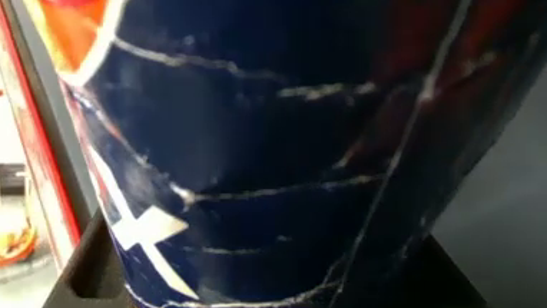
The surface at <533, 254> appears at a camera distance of 0.262 m.
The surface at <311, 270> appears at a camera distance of 0.065 m.
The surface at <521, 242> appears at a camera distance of 0.266 m.
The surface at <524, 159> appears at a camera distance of 0.300 m.
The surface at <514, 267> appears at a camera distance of 0.257 m.
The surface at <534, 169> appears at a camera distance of 0.295 m.
